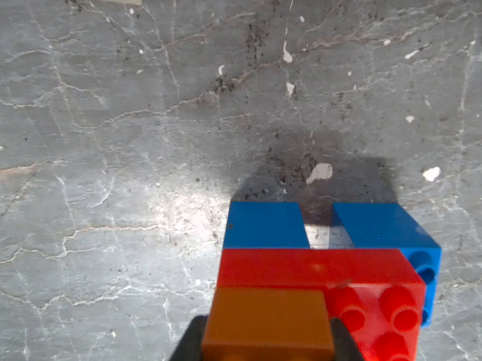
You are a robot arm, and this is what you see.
Centring the longer red brick located at (324, 271) horizontally in the photo means moving it to the left.
Going from the longer red brick located at (324, 271) to the brown lego brick located at (267, 308) in camera left/right, up/down and forward/back terms: 1.8 centimeters left, 0.3 centimeters down and 1.9 centimeters back.
